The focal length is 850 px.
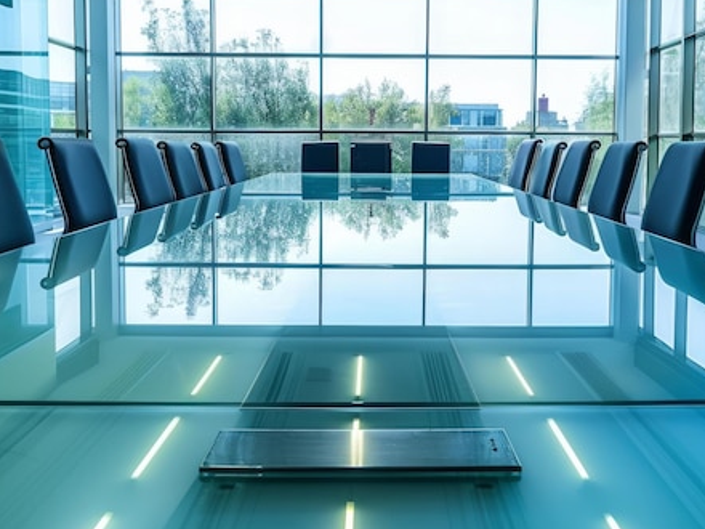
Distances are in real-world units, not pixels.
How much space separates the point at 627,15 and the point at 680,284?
802 centimetres

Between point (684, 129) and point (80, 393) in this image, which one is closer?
point (80, 393)

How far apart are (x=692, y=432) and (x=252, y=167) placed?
8.87 m

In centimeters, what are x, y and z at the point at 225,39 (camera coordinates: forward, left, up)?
(892, 133, 235)

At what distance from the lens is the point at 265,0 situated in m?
8.84

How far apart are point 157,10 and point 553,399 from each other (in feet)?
29.3

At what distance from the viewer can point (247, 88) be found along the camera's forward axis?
904 cm

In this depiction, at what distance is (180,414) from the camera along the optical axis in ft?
2.11

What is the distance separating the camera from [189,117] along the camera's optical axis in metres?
9.11

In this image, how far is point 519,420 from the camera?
2.07 ft

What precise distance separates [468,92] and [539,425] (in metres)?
8.68

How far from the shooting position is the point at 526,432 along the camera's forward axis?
2.00ft

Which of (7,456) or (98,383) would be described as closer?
(7,456)

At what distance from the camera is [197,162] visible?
474 centimetres

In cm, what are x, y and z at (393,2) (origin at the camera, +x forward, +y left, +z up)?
(880, -42, 271)

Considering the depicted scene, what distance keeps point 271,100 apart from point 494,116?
2382 millimetres

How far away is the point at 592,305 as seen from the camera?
3.56ft

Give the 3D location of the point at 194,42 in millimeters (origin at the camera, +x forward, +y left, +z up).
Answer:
(8933, 1648, 2320)

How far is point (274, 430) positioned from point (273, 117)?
8.70 meters

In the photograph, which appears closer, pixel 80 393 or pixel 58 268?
pixel 80 393

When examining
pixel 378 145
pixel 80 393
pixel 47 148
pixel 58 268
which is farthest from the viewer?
pixel 378 145

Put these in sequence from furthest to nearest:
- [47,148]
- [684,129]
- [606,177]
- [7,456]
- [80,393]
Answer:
[684,129] → [606,177] → [47,148] → [80,393] → [7,456]

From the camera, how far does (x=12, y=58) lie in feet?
20.8
